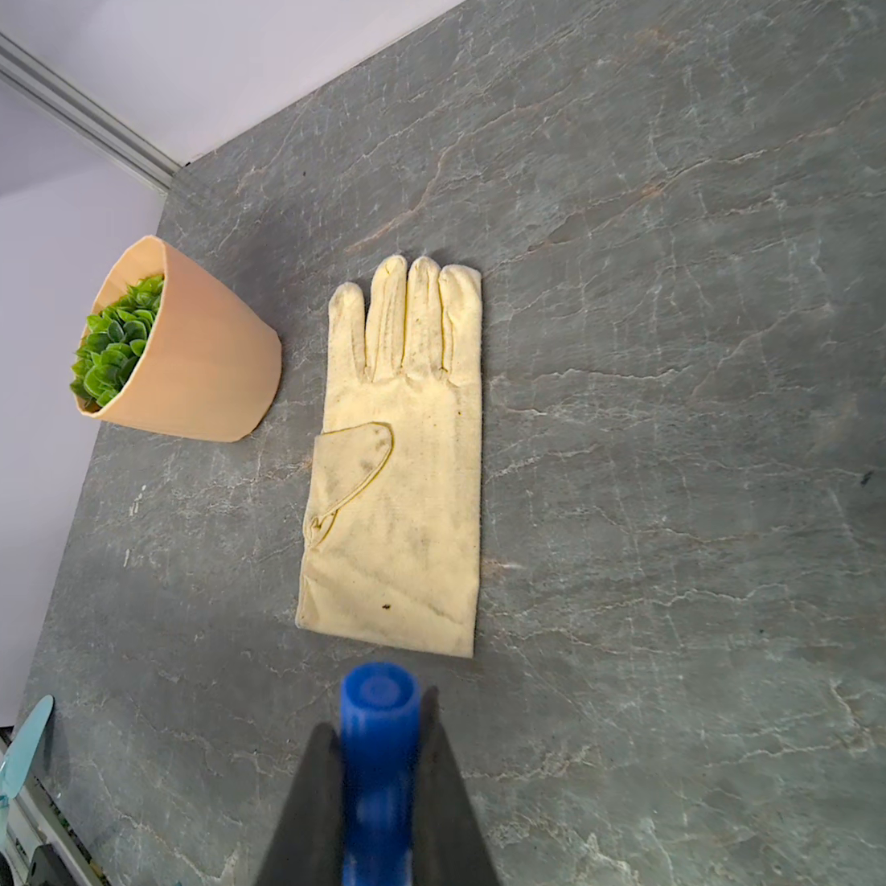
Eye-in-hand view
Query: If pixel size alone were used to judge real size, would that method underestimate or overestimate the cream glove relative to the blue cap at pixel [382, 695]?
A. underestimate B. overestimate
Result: A. underestimate
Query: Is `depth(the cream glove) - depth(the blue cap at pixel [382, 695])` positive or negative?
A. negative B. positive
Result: B. positive
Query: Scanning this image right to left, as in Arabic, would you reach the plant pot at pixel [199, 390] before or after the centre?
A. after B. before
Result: A. after
